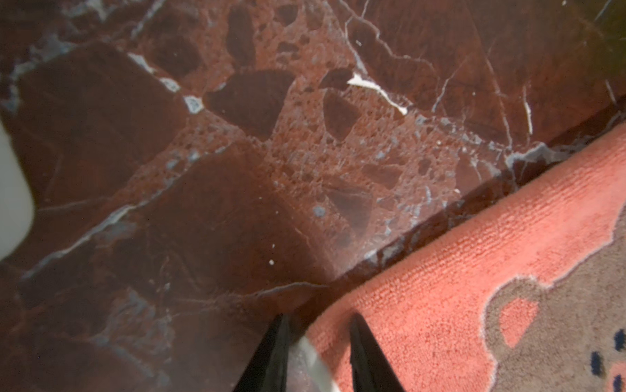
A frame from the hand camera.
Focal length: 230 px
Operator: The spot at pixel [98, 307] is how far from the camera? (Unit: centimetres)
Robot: 8.9 cm
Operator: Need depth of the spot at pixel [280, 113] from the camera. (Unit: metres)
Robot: 0.090 m
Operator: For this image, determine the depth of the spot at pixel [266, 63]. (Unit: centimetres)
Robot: 8.7 cm
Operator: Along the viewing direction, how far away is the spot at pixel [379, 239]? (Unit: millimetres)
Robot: 100 mm
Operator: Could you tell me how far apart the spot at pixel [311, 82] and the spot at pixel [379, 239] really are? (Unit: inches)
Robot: 2.6 in
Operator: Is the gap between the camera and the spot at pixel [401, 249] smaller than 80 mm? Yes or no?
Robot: no
